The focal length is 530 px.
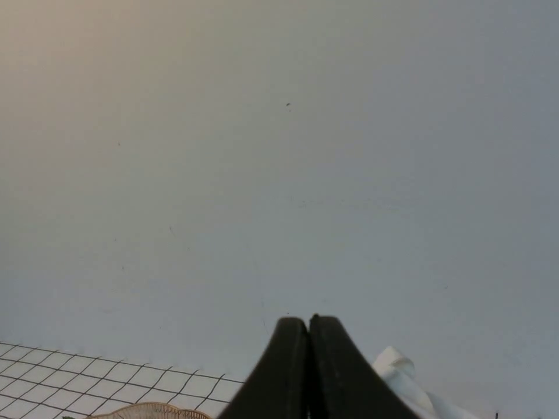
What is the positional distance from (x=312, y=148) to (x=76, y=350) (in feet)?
1.558

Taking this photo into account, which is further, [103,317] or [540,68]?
[103,317]

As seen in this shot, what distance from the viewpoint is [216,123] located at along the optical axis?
569 mm

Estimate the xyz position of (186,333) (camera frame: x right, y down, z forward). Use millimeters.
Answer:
(-123, 164, 696)

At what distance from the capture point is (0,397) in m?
0.682

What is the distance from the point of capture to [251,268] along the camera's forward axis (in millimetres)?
629

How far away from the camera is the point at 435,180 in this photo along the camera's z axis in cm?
52.5

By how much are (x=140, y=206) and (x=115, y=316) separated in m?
0.179

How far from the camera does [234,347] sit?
2.235ft

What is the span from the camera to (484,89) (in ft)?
1.567

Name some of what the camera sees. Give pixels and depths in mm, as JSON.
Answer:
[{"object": "pale wall", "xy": [279, 145], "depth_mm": 561}]

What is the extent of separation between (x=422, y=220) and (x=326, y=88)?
0.547 feet

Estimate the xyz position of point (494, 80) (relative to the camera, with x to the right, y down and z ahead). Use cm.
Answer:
(19.1, -11.5, 47.1)

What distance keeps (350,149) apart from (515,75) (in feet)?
0.536

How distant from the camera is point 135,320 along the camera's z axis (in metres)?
0.713

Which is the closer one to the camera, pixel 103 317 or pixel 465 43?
pixel 465 43

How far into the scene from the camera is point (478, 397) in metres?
0.603

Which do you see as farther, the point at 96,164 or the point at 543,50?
the point at 96,164
